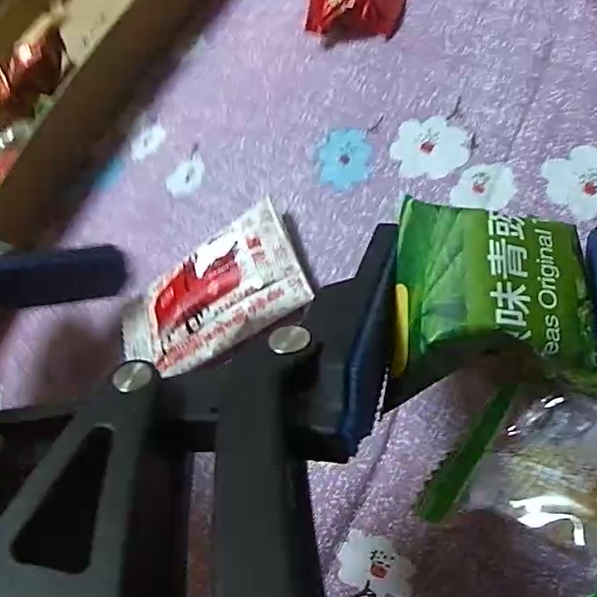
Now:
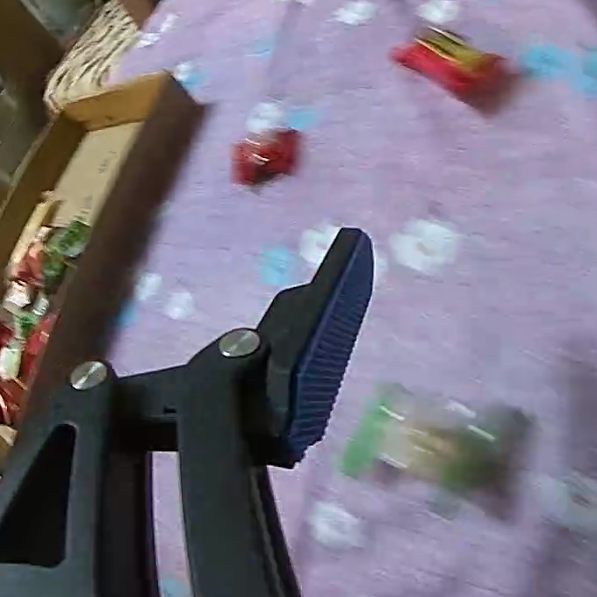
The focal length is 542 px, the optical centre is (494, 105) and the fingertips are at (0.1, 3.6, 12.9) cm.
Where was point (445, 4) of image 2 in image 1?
out of view
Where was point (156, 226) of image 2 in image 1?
[178, 67]
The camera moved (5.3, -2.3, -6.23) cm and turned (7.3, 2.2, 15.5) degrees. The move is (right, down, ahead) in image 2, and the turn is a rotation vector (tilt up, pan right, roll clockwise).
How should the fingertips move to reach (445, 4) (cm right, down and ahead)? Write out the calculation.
In image 1: out of view, so can't triangulate
Estimated depth ≈ 30.0 cm
Right of the camera = (x − centre x) × depth / focal length = (445 − 494) × 30.0 / 542 = -2.7 cm
Down from the camera = (y − centre y) × depth / focal length = (4 − 105) × 30.0 / 542 = -5.6 cm
Offset = (right, down, depth) − fingertips = (-2.7, -5.6, 30.0) − (0.1, 3.6, 12.9) = (-2.8, -9.2, 17.1) cm
Between the fingers? no
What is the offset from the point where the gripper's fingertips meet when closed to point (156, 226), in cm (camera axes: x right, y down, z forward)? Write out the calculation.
In image 1: (178, 67)
Lens distortion: too large to triangulate
Estimated depth ≈ 28.1 cm
Right of the camera ≈ -20.8 cm
Down from the camera ≈ 7.5 cm
Offset = (right, down, depth) − fingertips = (-20.8, 7.5, 28.1) − (0.1, 3.6, 12.9) = (-20.9, 3.9, 15.2) cm
Between the fingers? no
